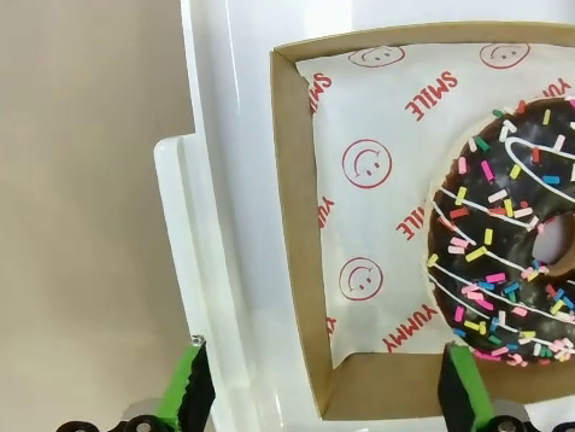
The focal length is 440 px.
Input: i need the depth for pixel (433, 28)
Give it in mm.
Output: Approximately 117 mm.
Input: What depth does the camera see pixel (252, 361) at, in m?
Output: Approximately 0.169 m.
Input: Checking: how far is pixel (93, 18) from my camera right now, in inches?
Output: Approximately 6.4 in.
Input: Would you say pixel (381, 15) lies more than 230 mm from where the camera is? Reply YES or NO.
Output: NO.
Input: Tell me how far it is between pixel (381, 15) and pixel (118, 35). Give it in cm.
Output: Approximately 10.6 cm.
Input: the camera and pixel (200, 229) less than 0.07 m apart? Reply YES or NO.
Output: NO.
